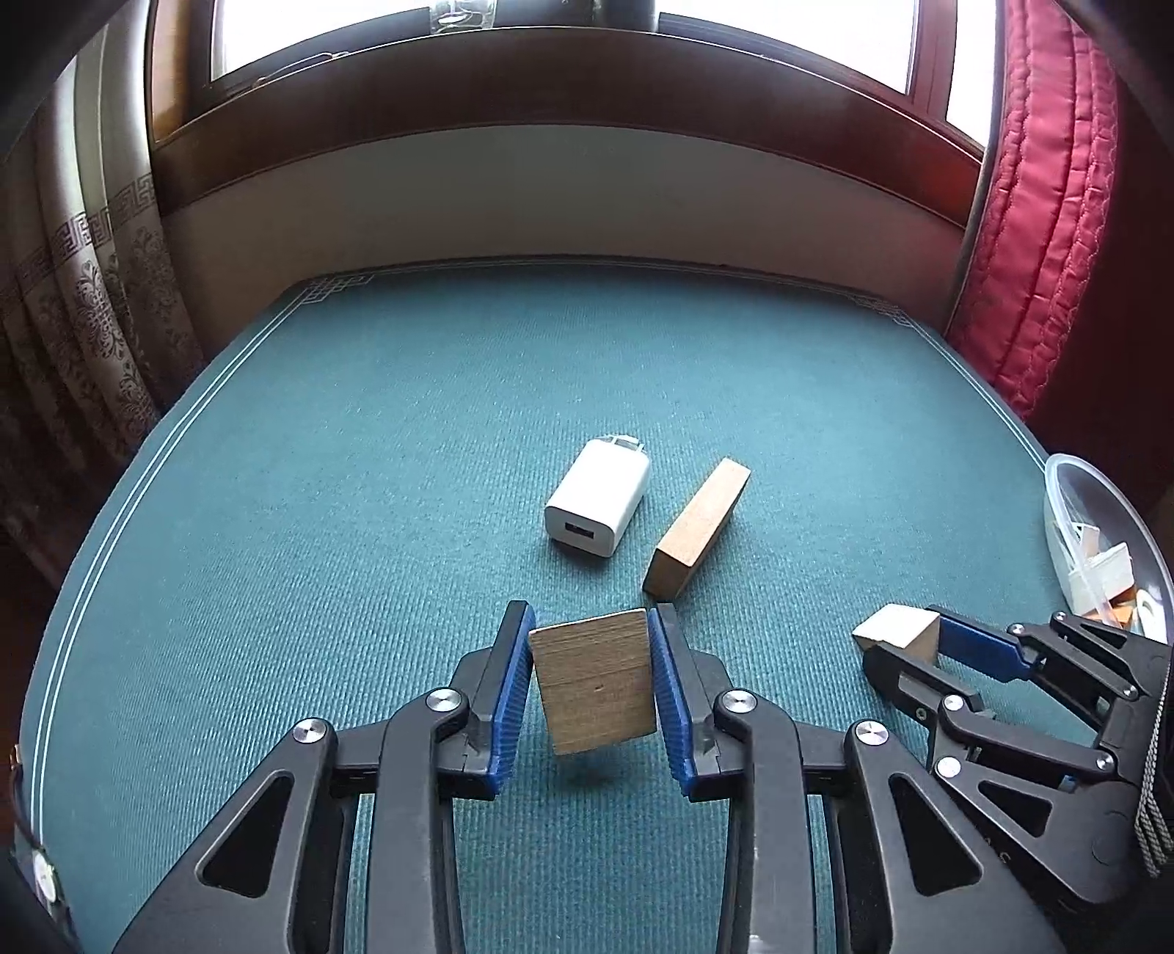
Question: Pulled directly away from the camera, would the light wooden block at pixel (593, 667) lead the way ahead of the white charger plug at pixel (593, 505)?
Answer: no

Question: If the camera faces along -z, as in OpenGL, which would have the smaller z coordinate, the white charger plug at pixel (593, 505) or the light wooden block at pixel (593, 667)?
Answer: the white charger plug

